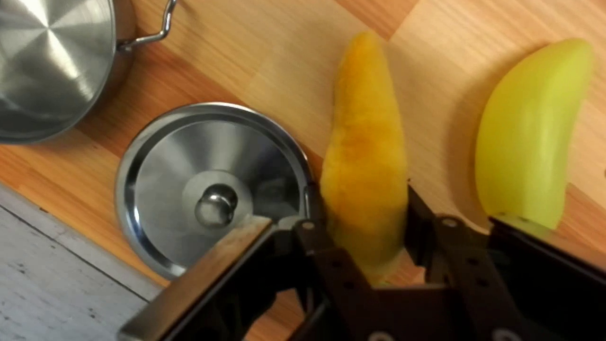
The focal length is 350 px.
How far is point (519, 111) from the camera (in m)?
0.137
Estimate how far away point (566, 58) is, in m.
0.136
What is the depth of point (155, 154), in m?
0.171
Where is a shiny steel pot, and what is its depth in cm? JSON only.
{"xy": [68, 39], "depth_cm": 16.1}
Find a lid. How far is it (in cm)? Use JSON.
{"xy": [213, 168], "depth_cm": 17.2}
